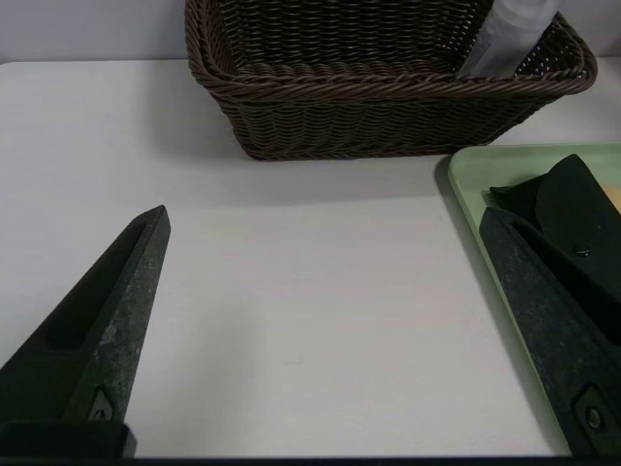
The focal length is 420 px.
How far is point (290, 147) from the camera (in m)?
0.34
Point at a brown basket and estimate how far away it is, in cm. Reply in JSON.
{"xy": [275, 54], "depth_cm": 42.3}
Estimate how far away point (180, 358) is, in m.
0.26
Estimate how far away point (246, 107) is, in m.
0.28
